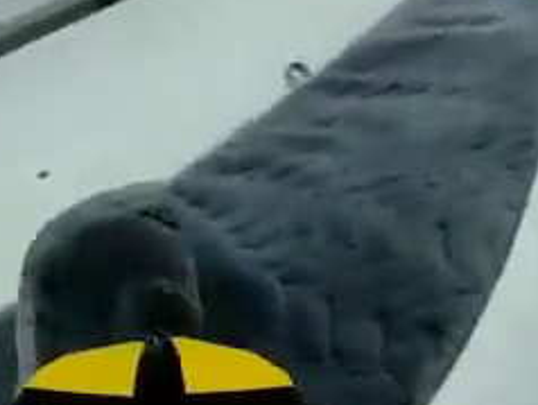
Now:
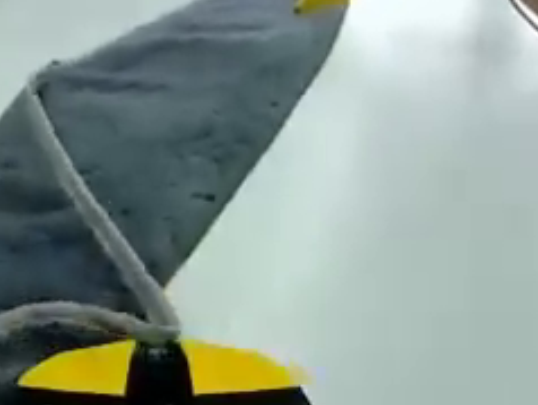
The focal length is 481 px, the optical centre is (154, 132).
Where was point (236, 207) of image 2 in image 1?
[530, 212]
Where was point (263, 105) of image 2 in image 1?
[529, 102]
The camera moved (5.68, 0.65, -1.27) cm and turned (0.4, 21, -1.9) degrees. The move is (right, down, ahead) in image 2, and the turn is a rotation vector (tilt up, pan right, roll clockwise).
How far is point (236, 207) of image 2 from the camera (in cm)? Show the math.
Same point in image 1: (530, 212)
Lens distortion: too large to triangulate
Depth by eye ≈ 21.5 cm
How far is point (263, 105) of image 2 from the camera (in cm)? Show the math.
Same point in image 1: (529, 102)
Lens distortion: too large to triangulate
Depth by eye ≈ 29.2 cm
